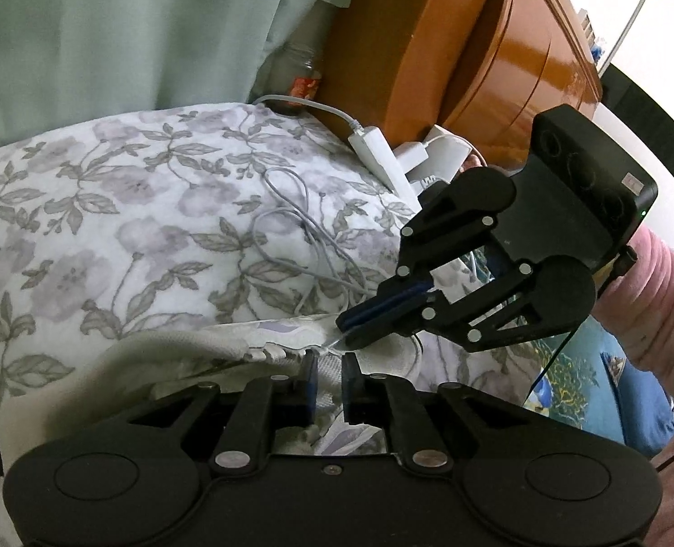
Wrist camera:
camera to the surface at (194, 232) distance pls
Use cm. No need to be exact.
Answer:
It's roughly 28 cm from the lens.
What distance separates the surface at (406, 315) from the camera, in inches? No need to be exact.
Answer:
Approximately 7 in.
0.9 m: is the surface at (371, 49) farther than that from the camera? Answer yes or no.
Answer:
No.
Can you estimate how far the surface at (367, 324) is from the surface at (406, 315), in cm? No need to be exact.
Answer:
Straight line: 2 cm.
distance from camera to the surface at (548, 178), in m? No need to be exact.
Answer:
The camera is 0.18 m from the surface at (548, 178).
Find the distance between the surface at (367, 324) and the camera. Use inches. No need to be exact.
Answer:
It's roughly 7 in from the lens.
